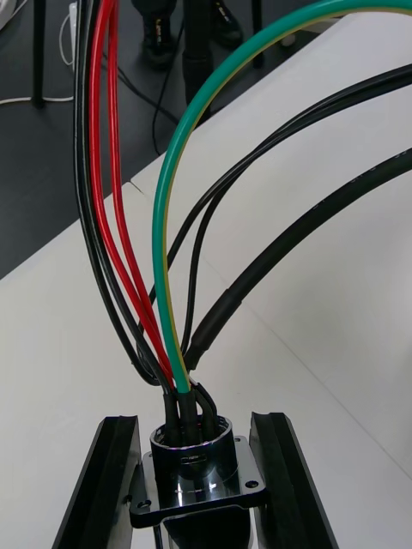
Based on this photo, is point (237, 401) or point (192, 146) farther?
point (192, 146)

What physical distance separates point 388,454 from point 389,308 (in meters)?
0.112

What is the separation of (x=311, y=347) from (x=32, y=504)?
0.758ft

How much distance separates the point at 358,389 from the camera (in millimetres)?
260

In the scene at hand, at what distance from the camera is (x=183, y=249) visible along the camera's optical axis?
28.6 cm

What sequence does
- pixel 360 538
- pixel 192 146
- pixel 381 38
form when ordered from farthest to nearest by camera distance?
pixel 381 38, pixel 192 146, pixel 360 538

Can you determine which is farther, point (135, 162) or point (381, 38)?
point (135, 162)

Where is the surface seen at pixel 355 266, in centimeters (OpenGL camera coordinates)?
(13.2, 0.6, -29.1)

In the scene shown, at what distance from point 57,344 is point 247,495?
0.711 feet

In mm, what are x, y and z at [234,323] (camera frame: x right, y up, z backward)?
(25, -41, -272)

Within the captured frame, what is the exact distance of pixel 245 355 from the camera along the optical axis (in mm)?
266

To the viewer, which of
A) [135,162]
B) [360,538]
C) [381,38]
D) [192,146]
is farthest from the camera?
[135,162]

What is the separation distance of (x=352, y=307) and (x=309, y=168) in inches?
5.26

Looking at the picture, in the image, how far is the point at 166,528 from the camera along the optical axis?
8.0cm

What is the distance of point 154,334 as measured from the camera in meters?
0.099

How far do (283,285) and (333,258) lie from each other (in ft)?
0.170

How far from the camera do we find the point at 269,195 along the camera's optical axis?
304 mm

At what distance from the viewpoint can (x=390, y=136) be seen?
328mm

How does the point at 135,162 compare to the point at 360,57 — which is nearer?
the point at 360,57

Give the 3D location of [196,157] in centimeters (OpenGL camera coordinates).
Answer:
(-0.6, 10.7, -31.0)

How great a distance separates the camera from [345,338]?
272 mm

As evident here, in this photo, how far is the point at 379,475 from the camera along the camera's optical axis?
0.246 meters

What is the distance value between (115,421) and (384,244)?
28.1cm
